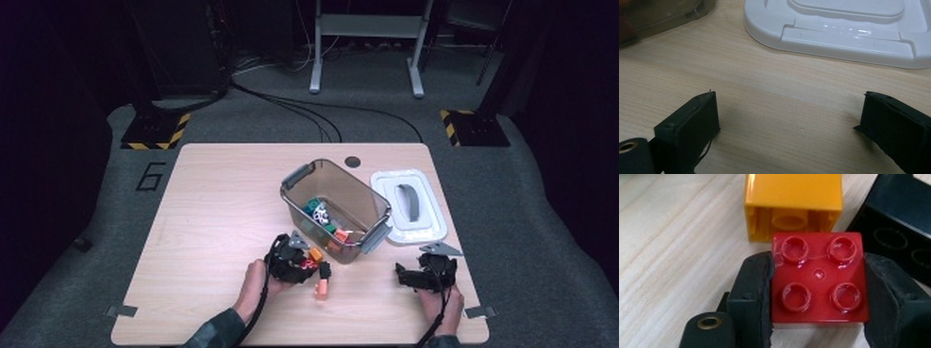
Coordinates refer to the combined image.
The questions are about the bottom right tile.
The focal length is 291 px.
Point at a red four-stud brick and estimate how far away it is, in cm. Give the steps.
Position in the image: (818, 279)
Endpoints: (820, 233), (820, 323)
Size in the image = 323 − 233 = 90 px
True size ≈ 2.7 cm
Distance = focal length × true size ÷ size in the image = 291 × 2.7 ÷ 90 = 8.7 cm
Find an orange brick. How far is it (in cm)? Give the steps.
Position in the image: (793, 197)
Endpoints: (745, 197), (842, 197)
Size in the image = 842 − 745 = 97 px
True size ≈ 3.2 cm
Distance = focal length × true size ÷ size in the image = 291 × 3.2 ÷ 97 = 9.6 cm
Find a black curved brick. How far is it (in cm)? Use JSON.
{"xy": [927, 228], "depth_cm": 9.4}
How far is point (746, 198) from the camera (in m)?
0.09
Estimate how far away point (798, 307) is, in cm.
8.0
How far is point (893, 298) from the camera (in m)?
0.07
